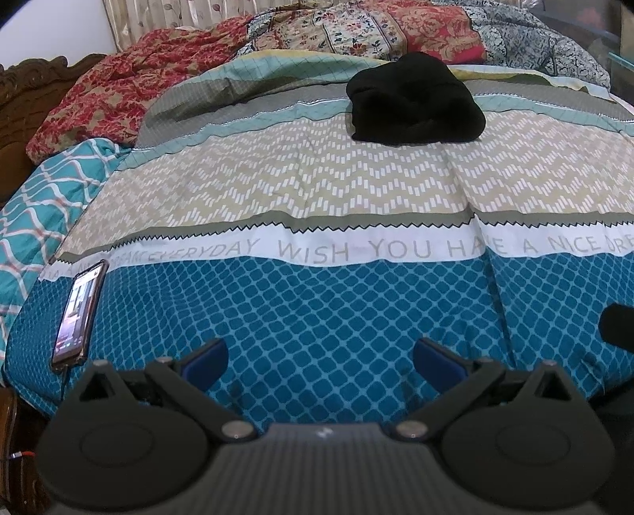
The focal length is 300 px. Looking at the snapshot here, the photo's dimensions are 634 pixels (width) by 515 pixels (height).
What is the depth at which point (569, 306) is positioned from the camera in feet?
0.509

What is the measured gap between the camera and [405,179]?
28.6 cm

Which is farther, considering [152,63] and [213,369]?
[152,63]

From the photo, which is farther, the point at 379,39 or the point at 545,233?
the point at 379,39

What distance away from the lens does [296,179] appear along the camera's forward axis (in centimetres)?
31.3

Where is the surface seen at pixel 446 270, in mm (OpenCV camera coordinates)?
(89, -2, 206)

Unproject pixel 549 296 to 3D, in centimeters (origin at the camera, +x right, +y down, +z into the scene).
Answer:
(16.0, 1.7, 16.7)

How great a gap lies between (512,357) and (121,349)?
0.985 ft

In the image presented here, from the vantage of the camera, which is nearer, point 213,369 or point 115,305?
point 213,369

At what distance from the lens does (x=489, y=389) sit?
0.074 metres

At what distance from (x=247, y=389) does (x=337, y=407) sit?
57mm

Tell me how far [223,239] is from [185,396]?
219 mm

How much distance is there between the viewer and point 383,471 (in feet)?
0.153

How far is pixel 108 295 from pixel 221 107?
0.548m

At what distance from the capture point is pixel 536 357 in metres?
0.141

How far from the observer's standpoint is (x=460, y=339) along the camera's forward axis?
0.166 m

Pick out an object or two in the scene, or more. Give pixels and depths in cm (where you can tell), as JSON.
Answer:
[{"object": "phone", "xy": [81, 312], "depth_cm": 25.3}, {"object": "dark wooden headboard", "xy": [23, 91]}, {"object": "patterned bedspread", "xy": [317, 309], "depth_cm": 20.4}]

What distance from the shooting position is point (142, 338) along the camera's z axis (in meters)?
0.213
